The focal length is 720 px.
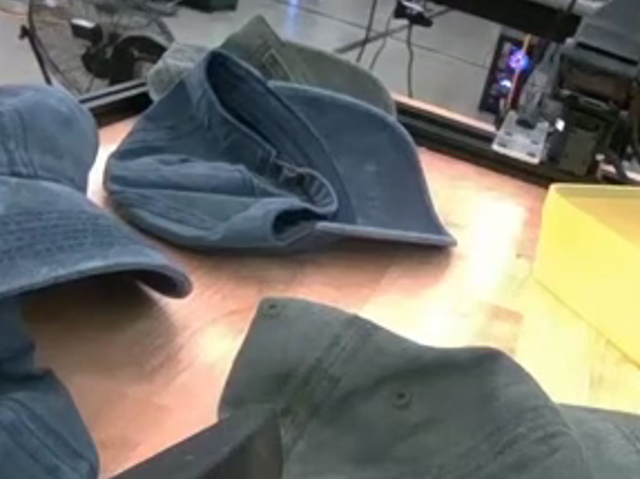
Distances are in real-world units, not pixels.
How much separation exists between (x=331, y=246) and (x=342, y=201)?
0.03m

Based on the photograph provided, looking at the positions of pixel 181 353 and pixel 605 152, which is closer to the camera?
pixel 181 353

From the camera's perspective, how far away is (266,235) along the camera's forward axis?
429 millimetres

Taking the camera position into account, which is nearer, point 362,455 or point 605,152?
point 362,455

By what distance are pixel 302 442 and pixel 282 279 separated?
17.9 centimetres

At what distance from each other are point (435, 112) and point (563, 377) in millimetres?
498

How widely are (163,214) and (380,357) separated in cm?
20.8

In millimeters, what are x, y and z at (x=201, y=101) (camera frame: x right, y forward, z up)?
(-76, 521, 92)

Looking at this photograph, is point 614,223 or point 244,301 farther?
point 614,223

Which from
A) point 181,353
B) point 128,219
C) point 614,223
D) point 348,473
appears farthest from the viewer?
point 614,223

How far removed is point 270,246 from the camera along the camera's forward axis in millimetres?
433

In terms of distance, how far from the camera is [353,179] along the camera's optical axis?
0.53 meters

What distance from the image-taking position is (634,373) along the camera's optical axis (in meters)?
0.42

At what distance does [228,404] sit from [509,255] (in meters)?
0.32

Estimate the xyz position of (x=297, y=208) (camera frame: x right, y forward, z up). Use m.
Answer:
(-0.011, 0.444, 0.018)

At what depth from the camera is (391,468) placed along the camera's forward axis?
25.2 cm

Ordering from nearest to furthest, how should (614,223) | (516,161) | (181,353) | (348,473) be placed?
(348,473)
(181,353)
(614,223)
(516,161)

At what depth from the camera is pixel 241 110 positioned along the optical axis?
1.750ft

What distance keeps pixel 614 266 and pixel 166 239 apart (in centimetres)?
27.3

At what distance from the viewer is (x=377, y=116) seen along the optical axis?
57.1 cm

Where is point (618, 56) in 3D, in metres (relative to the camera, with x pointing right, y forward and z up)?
(0.282, 0.658, 0.174)

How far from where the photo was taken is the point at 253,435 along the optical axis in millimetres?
96

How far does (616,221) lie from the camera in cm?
54.7
